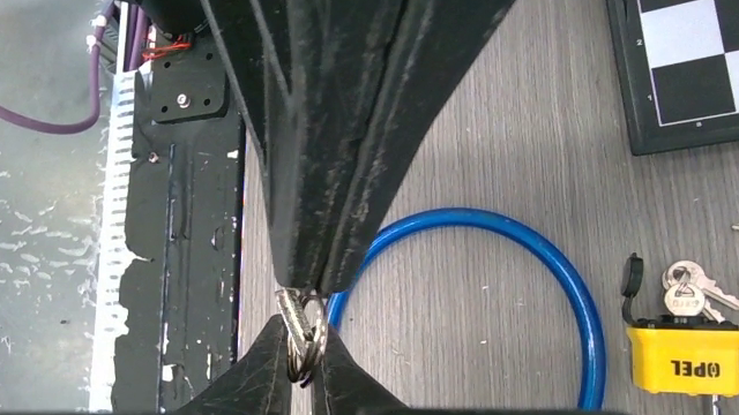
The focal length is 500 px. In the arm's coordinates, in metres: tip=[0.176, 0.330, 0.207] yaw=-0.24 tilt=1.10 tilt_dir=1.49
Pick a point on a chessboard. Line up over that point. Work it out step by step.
Chessboard: pixel (706, 48)
Going straight down, the gripper lands at: (395, 353)
Gap right in the image ≈ 0.185 m
Gap up in the image ≈ 0.167 m
Image right, in the arm's axes = (cos(yaw), sin(yaw)) = (cos(-0.24), sin(-0.24)) = (0.971, -0.238)
Image up, in the arm's axes = (-sin(yaw), cos(yaw)) = (0.238, 0.971)
Move = gap right * image right + gap up * image up = 0.185 * (0.971, -0.238) + 0.167 * (0.238, 0.971) = (0.219, 0.118) m
Goal = tip + move = (0.176, 0.330) + (0.219, 0.118) = (0.395, 0.448) m
Length of the move = sqrt(0.219^2 + 0.118^2) = 0.249 m
Lined up already (within 0.02 m)? 0.249 >= 0.02, so no
